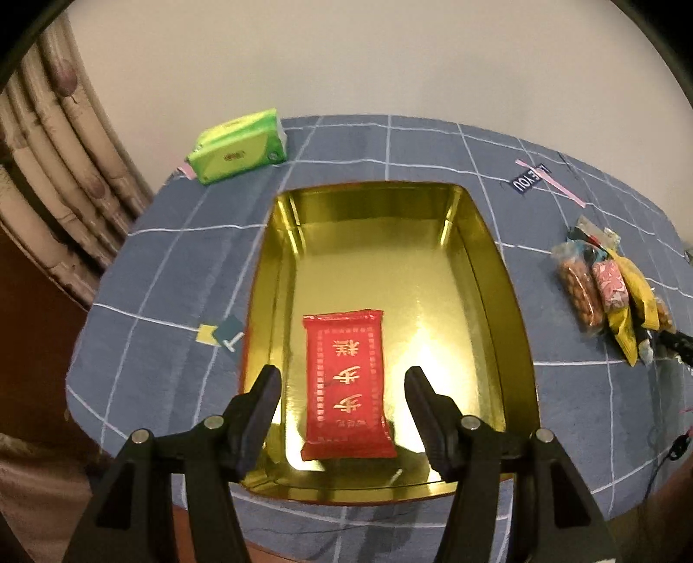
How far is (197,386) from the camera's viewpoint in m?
0.19

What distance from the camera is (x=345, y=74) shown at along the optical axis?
0.34 meters

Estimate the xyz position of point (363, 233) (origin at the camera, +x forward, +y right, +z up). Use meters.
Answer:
(0.254, 0.021, 0.063)

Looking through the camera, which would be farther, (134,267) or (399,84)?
(399,84)

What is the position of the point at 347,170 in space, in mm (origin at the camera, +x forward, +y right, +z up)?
(313, 6, 163)

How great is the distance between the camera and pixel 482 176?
0.29 meters

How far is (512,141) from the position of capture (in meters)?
0.35

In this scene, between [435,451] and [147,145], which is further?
[147,145]

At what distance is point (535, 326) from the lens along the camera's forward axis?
19.0cm

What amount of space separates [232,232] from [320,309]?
14.7 centimetres

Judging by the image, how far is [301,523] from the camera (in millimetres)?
136

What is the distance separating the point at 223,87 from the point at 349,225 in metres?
0.45

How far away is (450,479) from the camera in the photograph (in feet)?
0.20

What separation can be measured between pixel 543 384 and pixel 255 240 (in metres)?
0.31

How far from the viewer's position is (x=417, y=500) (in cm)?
10.2

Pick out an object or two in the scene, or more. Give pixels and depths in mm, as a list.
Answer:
- gold tin [489, 269]: 189 mm
- red pack [344, 385]: 173 mm

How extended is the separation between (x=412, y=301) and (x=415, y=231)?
7.9 centimetres
